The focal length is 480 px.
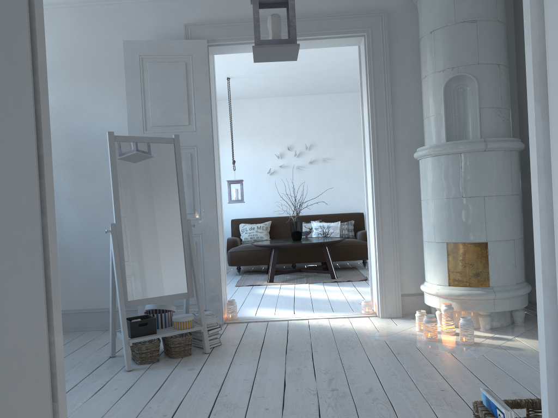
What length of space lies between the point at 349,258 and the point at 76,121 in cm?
424

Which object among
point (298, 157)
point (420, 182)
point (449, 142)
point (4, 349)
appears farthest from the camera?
point (298, 157)

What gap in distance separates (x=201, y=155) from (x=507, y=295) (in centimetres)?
251

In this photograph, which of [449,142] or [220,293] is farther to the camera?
[220,293]

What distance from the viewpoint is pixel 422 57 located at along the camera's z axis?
3.68 meters

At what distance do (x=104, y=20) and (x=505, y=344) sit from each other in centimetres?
393

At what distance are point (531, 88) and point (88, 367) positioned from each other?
287 centimetres

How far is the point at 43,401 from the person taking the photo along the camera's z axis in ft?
3.94

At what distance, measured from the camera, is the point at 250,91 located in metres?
7.51

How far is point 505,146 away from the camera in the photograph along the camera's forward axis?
3315 mm

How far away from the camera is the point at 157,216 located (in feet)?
10.6

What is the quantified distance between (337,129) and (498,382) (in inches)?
236

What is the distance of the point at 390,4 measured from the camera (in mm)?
3967

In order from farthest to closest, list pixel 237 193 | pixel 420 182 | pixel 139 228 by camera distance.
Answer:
1. pixel 237 193
2. pixel 420 182
3. pixel 139 228

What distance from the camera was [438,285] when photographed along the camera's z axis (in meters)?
3.54

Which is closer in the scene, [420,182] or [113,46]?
[420,182]

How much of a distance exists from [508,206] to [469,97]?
82 cm

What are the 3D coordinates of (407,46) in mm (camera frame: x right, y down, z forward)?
(1058, -1408, 3967)

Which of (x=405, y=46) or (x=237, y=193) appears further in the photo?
(x=237, y=193)

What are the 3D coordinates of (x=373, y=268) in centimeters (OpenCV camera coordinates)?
(80, 43, 410)

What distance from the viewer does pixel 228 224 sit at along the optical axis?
8033mm

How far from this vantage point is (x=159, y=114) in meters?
3.89

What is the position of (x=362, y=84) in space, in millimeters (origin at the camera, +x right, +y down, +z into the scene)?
(721, -1154, 4162)
